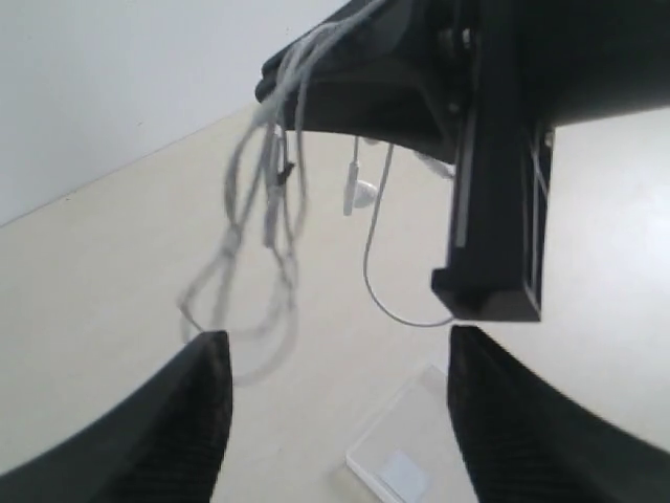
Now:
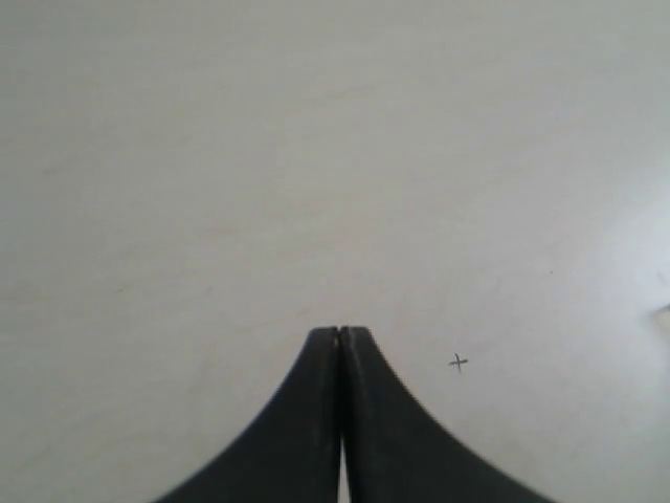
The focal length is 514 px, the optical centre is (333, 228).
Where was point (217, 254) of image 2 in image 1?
out of view
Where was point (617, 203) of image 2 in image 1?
[338, 359]
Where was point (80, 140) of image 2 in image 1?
out of view
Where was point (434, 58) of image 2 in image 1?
[192, 282]
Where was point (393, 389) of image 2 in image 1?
on the gripper
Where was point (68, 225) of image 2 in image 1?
out of view
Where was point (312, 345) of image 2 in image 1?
on the gripper
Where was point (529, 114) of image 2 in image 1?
[268, 304]
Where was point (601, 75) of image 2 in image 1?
[329, 241]
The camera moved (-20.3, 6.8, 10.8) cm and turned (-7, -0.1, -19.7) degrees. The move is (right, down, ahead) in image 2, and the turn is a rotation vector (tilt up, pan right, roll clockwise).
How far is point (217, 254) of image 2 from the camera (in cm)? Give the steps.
Same point in image 1: out of view, so can't triangulate
Estimated depth ~ 25.5 cm
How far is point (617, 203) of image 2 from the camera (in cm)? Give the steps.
Same point in image 1: (338, 359)
Lens distortion: small
Without the rotation = (338, 359) rotated by (7, 0.1, 19.7) degrees = (306, 289)
Parallax in x = 306 - 617 = -311 px
Pixels from centre = 306 - 333 = -27 px
Depth = (focal length * move right - pixels from centre * move ahead) / parallax = (514 * (-20.3) - (-27) * 10.8) / (-311) = (-10434.2 - (-291.6)) / (-311) = -10142.6 / (-311) = 32.6 cm
